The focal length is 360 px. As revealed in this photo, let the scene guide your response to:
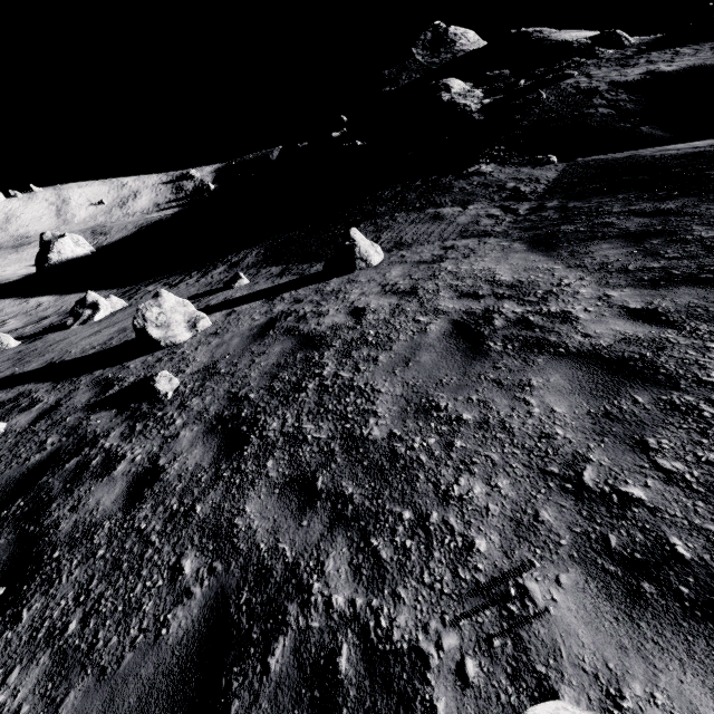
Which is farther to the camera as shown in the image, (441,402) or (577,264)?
(577,264)

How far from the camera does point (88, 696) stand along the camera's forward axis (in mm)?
2209

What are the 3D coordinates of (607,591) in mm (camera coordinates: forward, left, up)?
(1910, -1340, -1257)

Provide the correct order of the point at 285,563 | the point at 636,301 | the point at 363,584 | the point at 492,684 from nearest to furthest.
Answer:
1. the point at 492,684
2. the point at 363,584
3. the point at 285,563
4. the point at 636,301

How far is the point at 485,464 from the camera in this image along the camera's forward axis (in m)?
2.81

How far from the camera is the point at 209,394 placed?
17.3 feet

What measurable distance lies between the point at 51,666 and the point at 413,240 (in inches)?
440

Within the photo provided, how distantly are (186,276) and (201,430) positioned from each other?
58.4 feet

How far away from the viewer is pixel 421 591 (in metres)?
2.16

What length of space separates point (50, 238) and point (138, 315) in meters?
32.4

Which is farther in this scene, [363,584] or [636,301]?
[636,301]

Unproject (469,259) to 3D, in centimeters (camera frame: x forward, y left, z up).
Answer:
(770, -242, 210)

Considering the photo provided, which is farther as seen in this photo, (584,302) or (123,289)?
(123,289)

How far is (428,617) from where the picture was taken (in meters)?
2.04

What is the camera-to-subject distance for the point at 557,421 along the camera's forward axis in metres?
2.99

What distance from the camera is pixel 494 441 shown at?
9.80 ft

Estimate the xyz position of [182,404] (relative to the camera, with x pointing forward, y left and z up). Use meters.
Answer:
(5.25, 2.57, -0.70)

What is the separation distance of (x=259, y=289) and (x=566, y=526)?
33.6 feet

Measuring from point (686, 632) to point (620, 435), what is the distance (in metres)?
1.31

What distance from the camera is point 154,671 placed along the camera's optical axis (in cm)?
222

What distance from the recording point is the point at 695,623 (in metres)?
1.71

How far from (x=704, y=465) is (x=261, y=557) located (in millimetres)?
3118

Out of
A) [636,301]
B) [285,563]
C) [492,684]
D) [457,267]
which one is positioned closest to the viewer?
[492,684]
